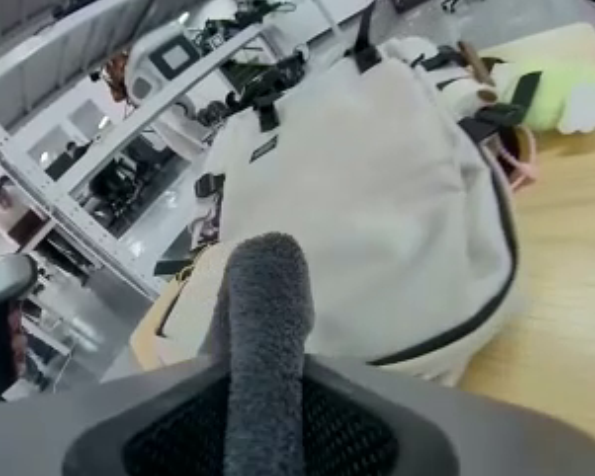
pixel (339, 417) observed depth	78 mm
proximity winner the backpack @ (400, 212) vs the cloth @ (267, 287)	the cloth
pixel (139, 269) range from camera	920 mm
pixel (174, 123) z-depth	2356 mm
